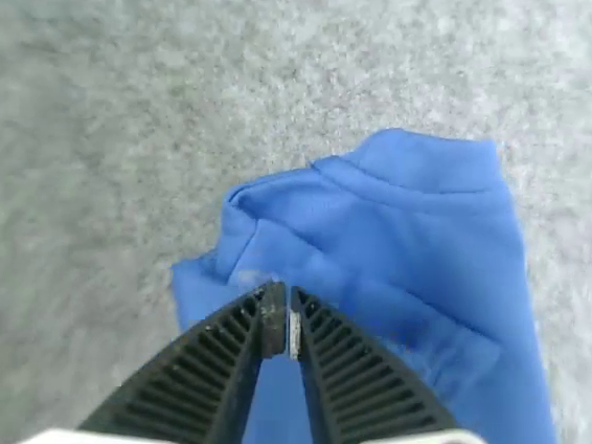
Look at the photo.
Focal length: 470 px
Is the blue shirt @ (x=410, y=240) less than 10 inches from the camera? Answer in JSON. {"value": true}
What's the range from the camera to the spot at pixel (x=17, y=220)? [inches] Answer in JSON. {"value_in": 5.7}
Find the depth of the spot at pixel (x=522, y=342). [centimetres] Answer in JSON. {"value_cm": 15.8}
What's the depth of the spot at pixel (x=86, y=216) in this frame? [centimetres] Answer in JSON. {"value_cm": 15.0}
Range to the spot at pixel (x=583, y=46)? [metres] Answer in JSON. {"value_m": 0.192}
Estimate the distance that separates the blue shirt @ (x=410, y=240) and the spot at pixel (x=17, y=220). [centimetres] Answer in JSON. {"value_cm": 12.2}
